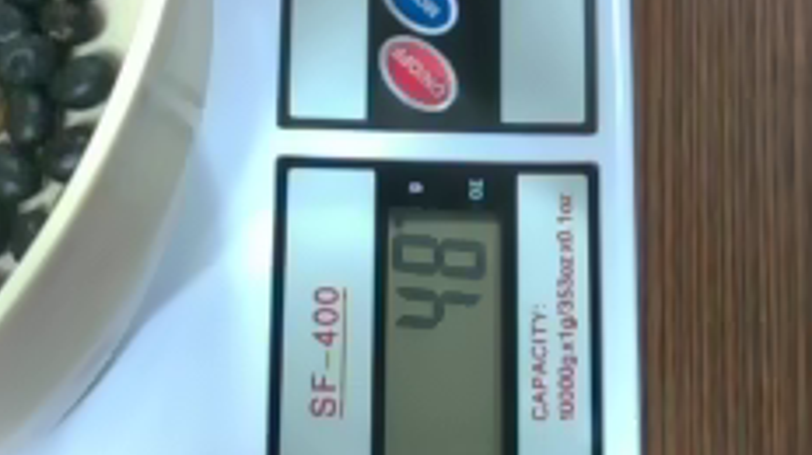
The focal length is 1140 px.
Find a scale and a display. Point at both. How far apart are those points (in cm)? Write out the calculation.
Scale: at (351, 428), depth ≈ 19.1 cm
Display: at (446, 246), depth ≈ 19.6 cm
Offset across the image ≈ 3.5 cm
Depth offset = 19.6 - 19.1 = 0.5 cm
Straight-line distance = √(offset across the image² + depth offset²) = √(3.5² + 0.5²) = 3.5 cm
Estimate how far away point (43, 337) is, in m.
0.123
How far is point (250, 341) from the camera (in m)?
0.193
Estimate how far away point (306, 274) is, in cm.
19.5
